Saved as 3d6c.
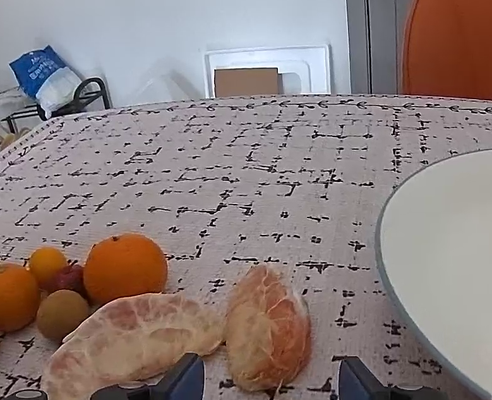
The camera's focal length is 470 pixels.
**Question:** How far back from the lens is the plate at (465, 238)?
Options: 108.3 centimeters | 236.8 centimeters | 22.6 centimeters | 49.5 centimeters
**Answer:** 22.6 centimeters

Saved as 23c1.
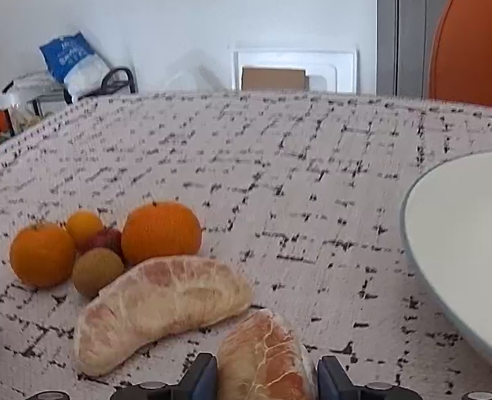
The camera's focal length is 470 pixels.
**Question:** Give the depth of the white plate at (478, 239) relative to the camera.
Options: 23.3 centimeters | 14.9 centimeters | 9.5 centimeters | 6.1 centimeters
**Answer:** 23.3 centimeters

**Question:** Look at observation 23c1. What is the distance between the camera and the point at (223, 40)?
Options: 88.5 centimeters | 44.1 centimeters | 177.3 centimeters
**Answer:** 177.3 centimeters

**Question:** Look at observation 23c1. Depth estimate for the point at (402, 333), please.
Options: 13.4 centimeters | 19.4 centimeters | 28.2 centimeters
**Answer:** 19.4 centimeters

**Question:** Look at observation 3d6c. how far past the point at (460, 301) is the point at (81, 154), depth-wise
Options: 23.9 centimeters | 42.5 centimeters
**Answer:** 23.9 centimeters

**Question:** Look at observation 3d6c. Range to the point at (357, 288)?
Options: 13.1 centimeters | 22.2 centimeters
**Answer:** 22.2 centimeters

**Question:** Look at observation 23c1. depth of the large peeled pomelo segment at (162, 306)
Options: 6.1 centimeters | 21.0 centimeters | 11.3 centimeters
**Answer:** 21.0 centimeters

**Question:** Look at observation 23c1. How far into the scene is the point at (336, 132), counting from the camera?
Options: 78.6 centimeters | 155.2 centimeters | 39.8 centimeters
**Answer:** 39.8 centimeters

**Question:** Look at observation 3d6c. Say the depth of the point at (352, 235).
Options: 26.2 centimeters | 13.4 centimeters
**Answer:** 26.2 centimeters

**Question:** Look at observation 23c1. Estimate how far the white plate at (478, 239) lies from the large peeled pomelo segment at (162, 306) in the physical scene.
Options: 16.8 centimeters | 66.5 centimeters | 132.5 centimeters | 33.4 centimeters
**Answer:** 16.8 centimeters

